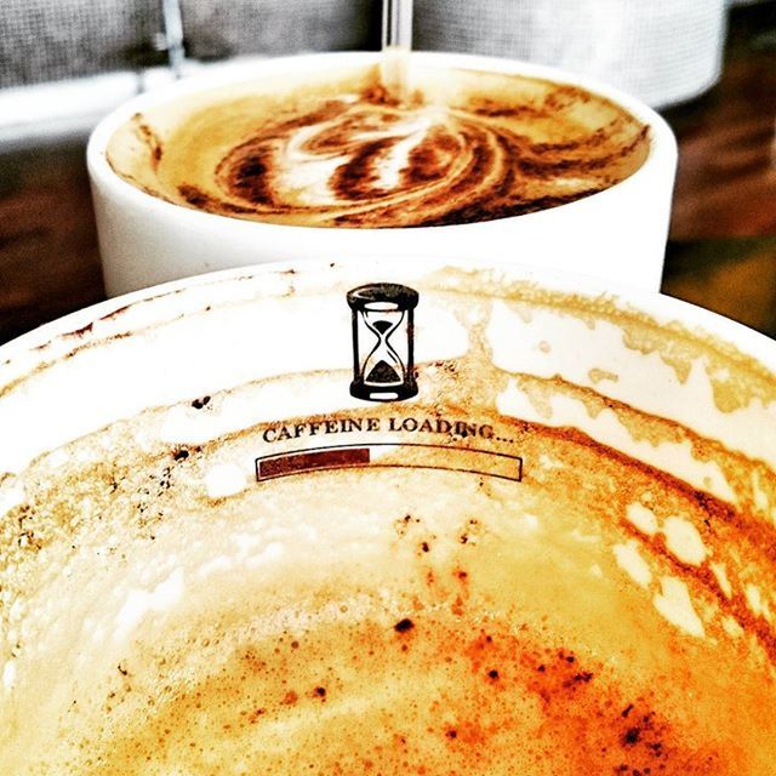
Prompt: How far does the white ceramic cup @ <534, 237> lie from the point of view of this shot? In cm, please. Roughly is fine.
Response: Roughly 23 centimetres.

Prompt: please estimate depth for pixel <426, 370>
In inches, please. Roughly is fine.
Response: Roughly 9 inches.

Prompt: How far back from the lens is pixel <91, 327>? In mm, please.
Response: Roughly 200 millimetres.

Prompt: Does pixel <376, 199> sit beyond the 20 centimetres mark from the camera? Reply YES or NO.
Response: YES.

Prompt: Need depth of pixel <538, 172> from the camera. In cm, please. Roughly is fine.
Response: Roughly 27 centimetres.

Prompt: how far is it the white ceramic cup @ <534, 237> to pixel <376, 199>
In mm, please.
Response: Roughly 39 millimetres.

